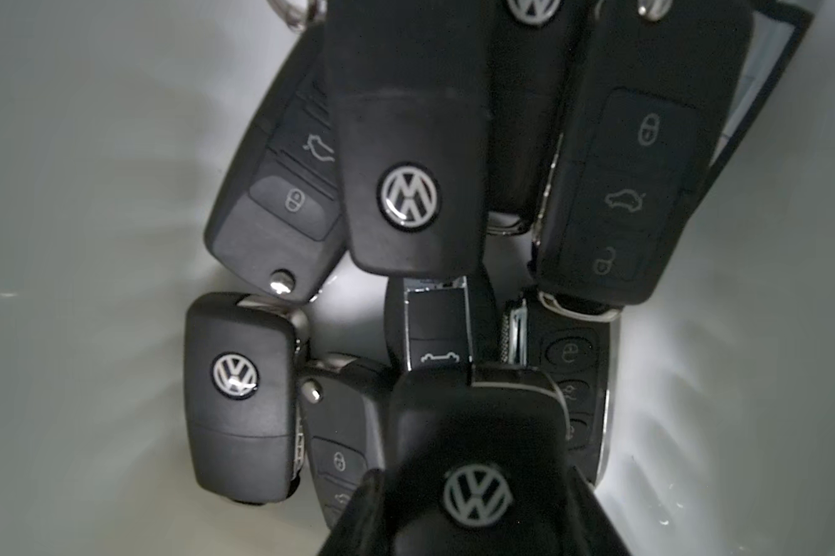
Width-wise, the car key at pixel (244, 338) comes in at 3.3 centimetres.
